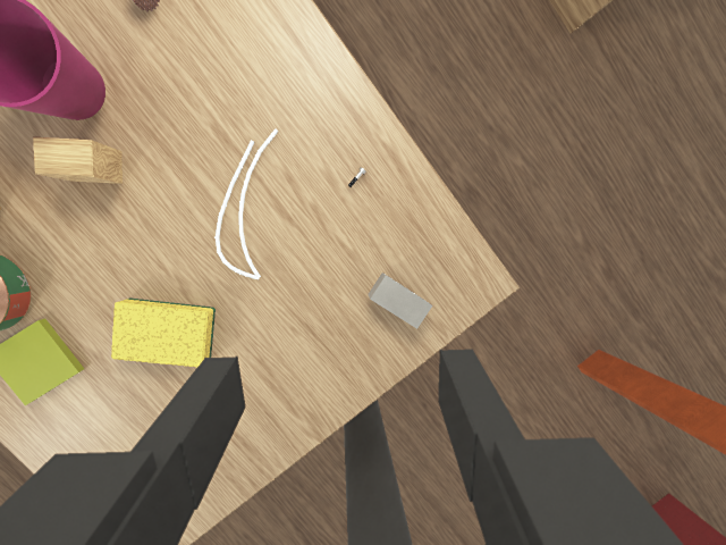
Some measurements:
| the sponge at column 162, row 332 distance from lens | 37.2 centimeters. |
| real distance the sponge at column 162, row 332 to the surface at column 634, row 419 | 178.2 centimeters. |
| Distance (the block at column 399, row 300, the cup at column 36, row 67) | 42.5 centimeters. |
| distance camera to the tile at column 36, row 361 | 38.3 centimeters. |
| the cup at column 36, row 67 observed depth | 34.9 centimeters. |
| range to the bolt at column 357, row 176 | 38.7 centimeters. |
